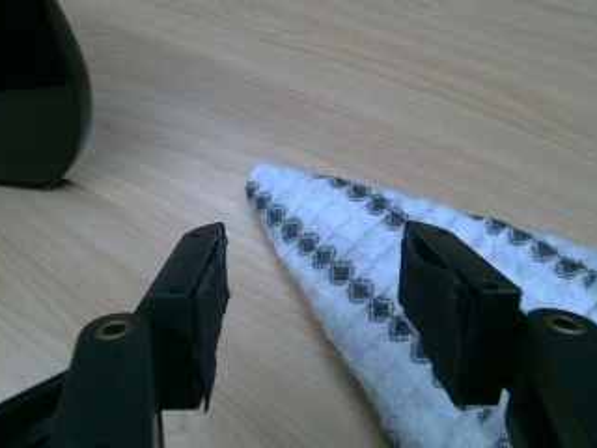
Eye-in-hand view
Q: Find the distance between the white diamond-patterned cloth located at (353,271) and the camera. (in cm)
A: 16.8 centimetres
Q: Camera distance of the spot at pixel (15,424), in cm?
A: 5.8 centimetres
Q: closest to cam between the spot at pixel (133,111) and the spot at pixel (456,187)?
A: the spot at pixel (456,187)
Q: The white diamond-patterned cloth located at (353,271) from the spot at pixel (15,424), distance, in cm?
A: 12.7 centimetres
